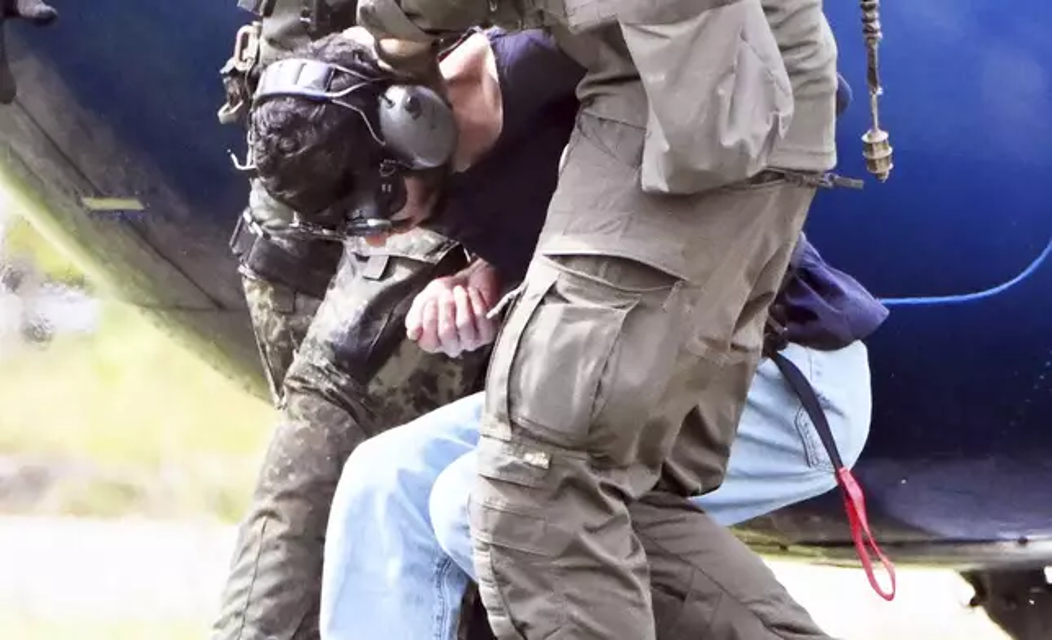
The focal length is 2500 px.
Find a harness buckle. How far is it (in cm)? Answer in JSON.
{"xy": [239, 72], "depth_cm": 307.0}
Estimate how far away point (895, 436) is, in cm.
314.4
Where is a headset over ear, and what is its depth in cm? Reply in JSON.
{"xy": [392, 113], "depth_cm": 268.6}
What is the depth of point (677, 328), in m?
2.53
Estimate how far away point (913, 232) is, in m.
3.04
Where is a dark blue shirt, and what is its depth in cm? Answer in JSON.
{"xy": [531, 180], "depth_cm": 281.7}
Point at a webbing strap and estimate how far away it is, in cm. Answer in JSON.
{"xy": [842, 475], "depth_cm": 289.3}
